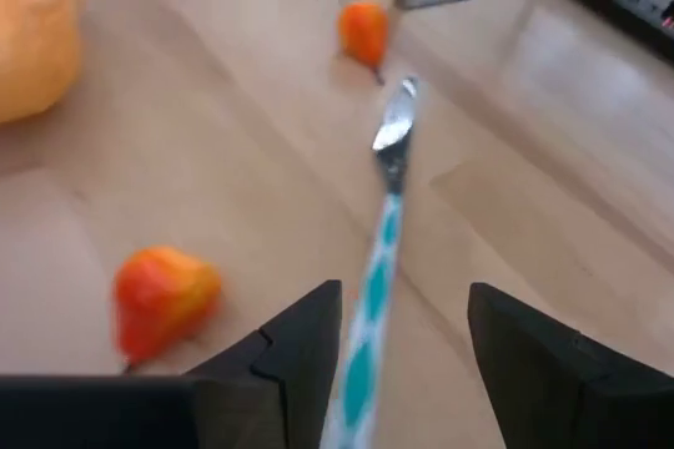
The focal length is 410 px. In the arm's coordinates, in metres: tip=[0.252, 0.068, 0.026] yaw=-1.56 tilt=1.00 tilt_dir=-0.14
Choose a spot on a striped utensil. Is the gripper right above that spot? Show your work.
Striped utensil: at (351, 410)
Spot straight below the gripper: (374, 354)
Offset right in the picture ≈ -0.007 m
Offset up in the picture ≈ -0.019 m
Picture right, in the arm's axes = (cos(yaw), sin(yaw)) = (cos(-1.56), sin(-1.56)) = (0.011, -1.000)
Picture up, in the arm's axes = (-sin(yaw), cos(yaw)) = (1.000, 0.011)
Move = offset right × picture right + offset up × picture up = -0.007 × (0.011, -1.000) + (-0.019) × (1.000, 0.011) = (-0.019, 0.007) m
New position = tip + move = (0.252, 0.068) + (-0.019, 0.007) = (0.233, 0.075) m
Length of the move = √((-0.019)² + 0.007²) = 0.02025 m
Lined up (within 0.02 m)? 0.02025 ≥ 0.02, so no
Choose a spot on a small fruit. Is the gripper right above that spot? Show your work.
Small fruit: at (166, 282)
Spot straight below the gripper: (374, 354)
Offset right in the picture ≈ -0.068 m
Offset up in the picture ≈ 0.007 m
Picture right, in the arm's axes = (cos(yaw), sin(yaw)) = (cos(-1.56), sin(-1.56)) = (0.011, -1.000)
Picture up, in the arm's axes = (-sin(yaw), cos(yaw)) = (1.000, 0.011)
Move = offset right × picture right + offset up × picture up = -0.068 × (0.011, -1.000) + 0.007 × (1.000, 0.011) = (0.006, 0.068) m
New position = tip + move = (0.252, 0.068) + (0.006, 0.068) = (0.258, 0.136) m
Length of the move = √(0.006² + 0.068²) = 0.068 m
Lined up (within 0.02 m)? 0.068 ≥ 0.02, so no
